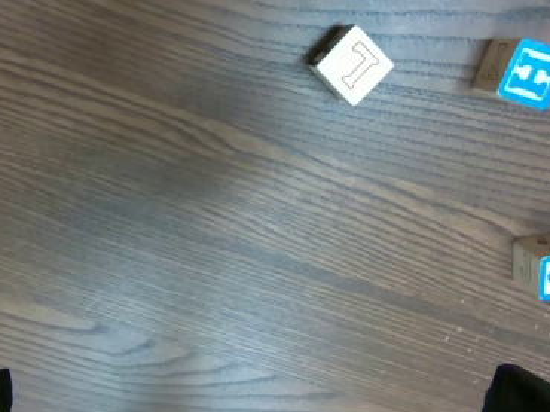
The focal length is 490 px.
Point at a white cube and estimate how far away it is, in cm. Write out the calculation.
Pixel: (353, 64)
Endpoints: (330, 87), (372, 42)
Size in pixels = sqrt((372 - 330)^2 + (87 - 42)^2) = 62 px
True size: about 3.1 cm
Depth = focal length * true size / size in pixels = 490 * 3.1 / 62 = 24.5 cm
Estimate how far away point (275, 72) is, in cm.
28.4
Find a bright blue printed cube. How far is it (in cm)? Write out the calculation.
Pixel: (525, 66)
Endpoints: (512, 102), (532, 40)
Size in pixels = sqrt((532 - 512)^2 + (102 - 40)^2) = 65 px
True size: about 3.2 cm
Depth = focal length * true size / size in pixels = 490 * 3.2 / 65 = 24.1 cm
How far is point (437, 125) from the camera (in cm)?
29.3
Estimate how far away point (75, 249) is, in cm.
32.4
